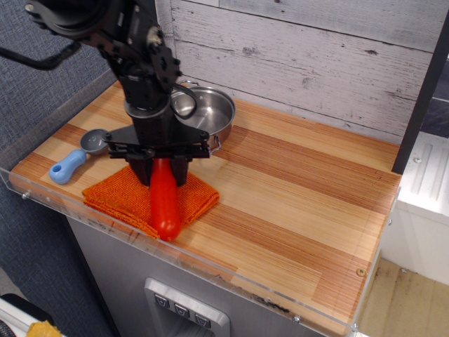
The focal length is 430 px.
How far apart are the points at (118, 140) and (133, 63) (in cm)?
8.5
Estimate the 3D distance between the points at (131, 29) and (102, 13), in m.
0.044
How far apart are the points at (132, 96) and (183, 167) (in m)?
0.092
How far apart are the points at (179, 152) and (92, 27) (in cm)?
18.1
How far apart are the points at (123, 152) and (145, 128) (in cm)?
5.0
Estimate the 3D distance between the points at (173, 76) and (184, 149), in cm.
7.6
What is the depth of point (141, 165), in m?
0.421
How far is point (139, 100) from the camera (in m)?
0.362
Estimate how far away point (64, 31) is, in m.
0.252
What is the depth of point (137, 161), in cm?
41.6
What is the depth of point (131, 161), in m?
0.417
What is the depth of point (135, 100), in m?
0.364
